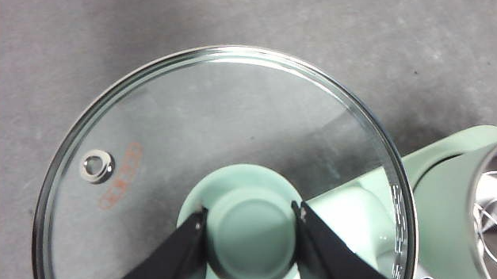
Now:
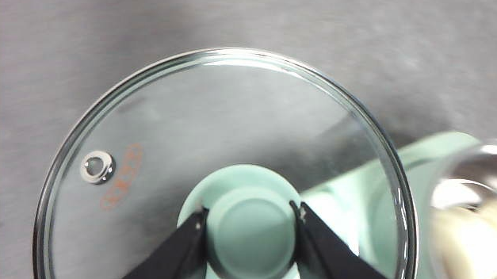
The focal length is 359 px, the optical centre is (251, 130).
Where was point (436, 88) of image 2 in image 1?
[462, 81]
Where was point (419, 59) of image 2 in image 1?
[444, 51]
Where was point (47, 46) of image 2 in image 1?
[71, 47]
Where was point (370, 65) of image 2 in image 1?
[394, 59]
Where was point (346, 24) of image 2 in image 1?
[368, 18]
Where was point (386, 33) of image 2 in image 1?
[409, 26]
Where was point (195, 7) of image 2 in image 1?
[215, 5]
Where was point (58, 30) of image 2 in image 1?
[80, 31]
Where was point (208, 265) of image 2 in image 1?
moved
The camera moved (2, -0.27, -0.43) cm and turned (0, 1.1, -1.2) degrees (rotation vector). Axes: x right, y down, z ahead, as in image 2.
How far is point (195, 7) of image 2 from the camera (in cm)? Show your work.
In image 1: (215, 5)
Lens distortion: small
Without the rotation = (215, 5) rotated by (0, -1.1, 1.2) degrees = (211, 4)
Disparity in x = 211 - 195 = 16 px
Pixels from centre = 211 - 251 = -40 px
Depth = (focal length · move right - pixels from centre · move ahead) / disparity = (359 · 2 - (-40) · (-0.43)) / 16 = (718 - 17.2) / 16 = 700.8 / 16 = 43.8 cm
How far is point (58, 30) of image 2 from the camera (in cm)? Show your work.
In image 1: (80, 31)
Lens distortion: small
Without the rotation = (80, 31) rotated by (0, -1.1, 1.2) degrees = (74, 26)
Disparity in x = 74 - 58 = 16 px
Pixels from centre = 74 - 251 = -177 px
Depth = (focal length · move right - pixels from centre · move ahead) / disparity = (359 · 2 - (-177) · (-0.43)) / 16 = (718 - 76.11) / 16 = 641.89 / 16 = 40.1 cm
